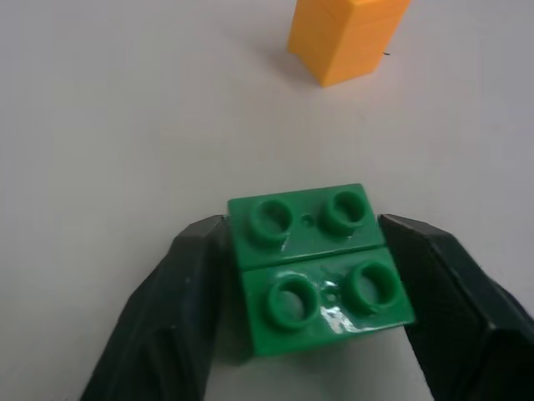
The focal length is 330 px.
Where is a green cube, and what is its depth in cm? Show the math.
Position in the image: (320, 266)
Opposite edges: (248, 315), (403, 287)
Size in the image = √((403 − 248)² + (315 − 287)²) = 158 px
Actual size ≈ 3.5 cm
Distance from the camera = focal length × actual size ÷ size in the image = 330 × 3.5 ÷ 158 = 7.3 cm
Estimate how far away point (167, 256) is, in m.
0.072
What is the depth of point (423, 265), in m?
0.078
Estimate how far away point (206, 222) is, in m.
0.093
